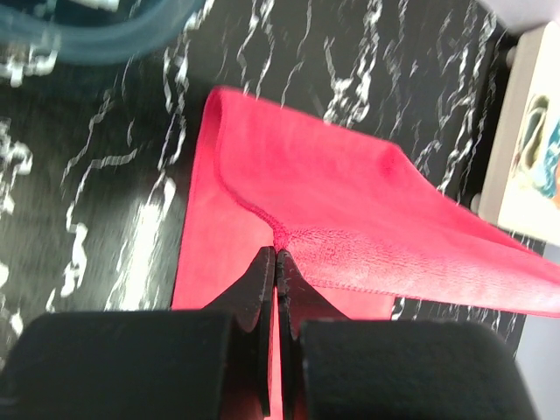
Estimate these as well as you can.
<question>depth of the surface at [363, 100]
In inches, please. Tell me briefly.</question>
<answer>The depth of the surface at [363, 100] is 14.7 in.</answer>
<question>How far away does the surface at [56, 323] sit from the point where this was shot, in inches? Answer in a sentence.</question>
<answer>From the lens, the surface at [56, 323] is about 1.3 in away.</answer>
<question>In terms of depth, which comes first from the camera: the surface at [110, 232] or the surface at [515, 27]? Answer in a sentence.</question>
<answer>In the comparison between the surface at [110, 232] and the surface at [515, 27], the closer to the camera is the surface at [110, 232].</answer>
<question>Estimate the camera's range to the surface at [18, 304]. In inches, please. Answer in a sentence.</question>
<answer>The camera sees the surface at [18, 304] at a depth of 9.4 in.</answer>
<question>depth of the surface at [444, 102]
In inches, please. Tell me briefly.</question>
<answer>The depth of the surface at [444, 102] is 17.6 in.</answer>
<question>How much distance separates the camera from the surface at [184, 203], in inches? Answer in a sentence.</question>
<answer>In camera coordinates, the surface at [184, 203] has a depth of 11.4 in.</answer>
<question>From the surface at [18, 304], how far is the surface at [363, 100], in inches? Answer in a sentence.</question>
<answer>Measured in 3D, the distance from the surface at [18, 304] to the surface at [363, 100] is 14.2 in.</answer>
